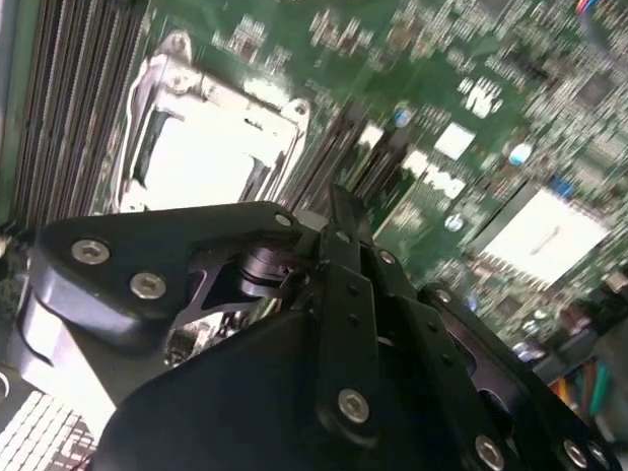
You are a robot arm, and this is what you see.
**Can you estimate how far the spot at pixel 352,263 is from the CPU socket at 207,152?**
9.7cm

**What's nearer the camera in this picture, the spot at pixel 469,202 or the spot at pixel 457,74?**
The spot at pixel 457,74

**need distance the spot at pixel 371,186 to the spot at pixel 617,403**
16.5cm

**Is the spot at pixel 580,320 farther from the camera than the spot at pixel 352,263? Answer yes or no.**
Yes

